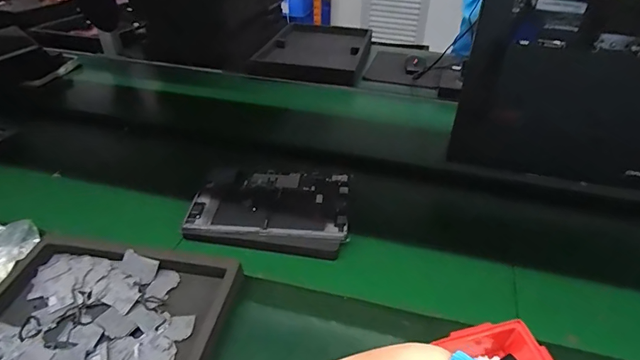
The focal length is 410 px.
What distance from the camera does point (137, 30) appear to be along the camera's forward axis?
1.22 m

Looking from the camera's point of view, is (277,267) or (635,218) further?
(635,218)

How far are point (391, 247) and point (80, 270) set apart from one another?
0.43 metres

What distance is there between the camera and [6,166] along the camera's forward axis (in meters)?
0.80

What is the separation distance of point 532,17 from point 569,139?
222 mm

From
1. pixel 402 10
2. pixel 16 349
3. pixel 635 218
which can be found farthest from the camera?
pixel 402 10

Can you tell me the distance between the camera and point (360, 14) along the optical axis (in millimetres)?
2705

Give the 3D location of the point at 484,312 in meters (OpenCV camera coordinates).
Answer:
(0.220, 0.178, 0.541)

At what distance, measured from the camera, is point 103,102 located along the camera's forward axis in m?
1.10

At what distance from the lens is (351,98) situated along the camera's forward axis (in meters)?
1.07

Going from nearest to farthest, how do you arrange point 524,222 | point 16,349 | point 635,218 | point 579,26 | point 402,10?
point 16,349, point 579,26, point 635,218, point 524,222, point 402,10

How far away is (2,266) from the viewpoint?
0.55 meters

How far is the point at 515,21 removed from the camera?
566 mm

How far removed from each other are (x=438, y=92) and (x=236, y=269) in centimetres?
71.6

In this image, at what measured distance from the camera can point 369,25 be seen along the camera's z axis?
2680 millimetres

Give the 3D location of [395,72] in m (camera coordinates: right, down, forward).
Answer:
(0.206, -0.294, 1.121)

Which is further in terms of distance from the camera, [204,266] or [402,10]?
[402,10]

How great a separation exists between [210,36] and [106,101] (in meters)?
0.35

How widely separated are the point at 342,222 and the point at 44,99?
2.858 ft

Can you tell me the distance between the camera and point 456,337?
43.2 cm

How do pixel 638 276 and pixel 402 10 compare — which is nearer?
pixel 638 276

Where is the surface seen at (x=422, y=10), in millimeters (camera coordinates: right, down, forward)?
(618, -1015, 2459)

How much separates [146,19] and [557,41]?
108.9 centimetres
